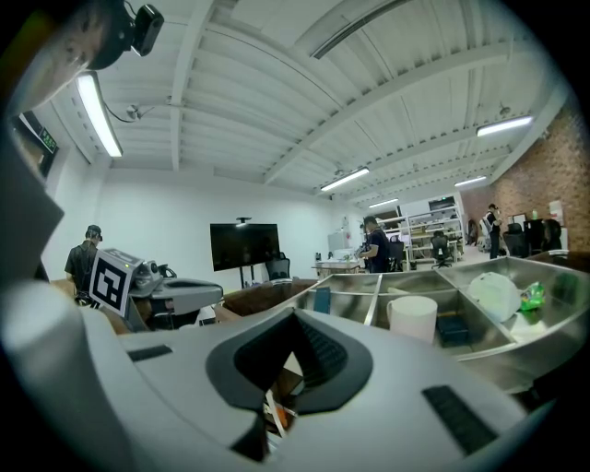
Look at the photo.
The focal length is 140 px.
- Is the point at [246, 209] nearer the camera than the point at [383, 208] is? Return a boolean.
- true
- Depth to the point at [294, 213], please. No need to be exact.
- 346 centimeters
- I need to know which is nearer the camera, the point at [225, 268] or the point at [299, 178].
- the point at [225, 268]
- In three-dimensional space, how far apart are the point at [246, 209] and the point at [193, 209]? No need to be exact.
- 102 centimeters
